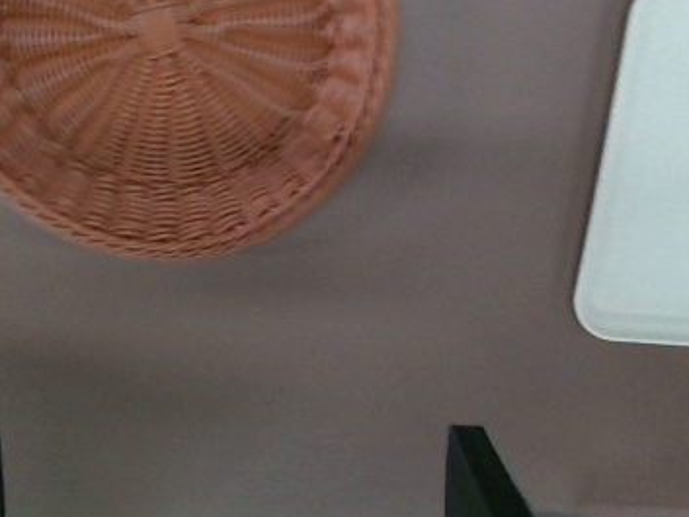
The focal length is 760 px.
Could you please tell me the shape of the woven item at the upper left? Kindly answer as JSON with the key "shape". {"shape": "round"}
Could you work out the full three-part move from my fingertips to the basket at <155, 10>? Left 71 millimetres, up 114 millimetres and forward 350 millimetres
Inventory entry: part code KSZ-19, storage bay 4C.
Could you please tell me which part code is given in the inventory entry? The part code given is KSZ-19.
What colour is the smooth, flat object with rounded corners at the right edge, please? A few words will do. White, slightly bluish
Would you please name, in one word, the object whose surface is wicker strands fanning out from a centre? Basket
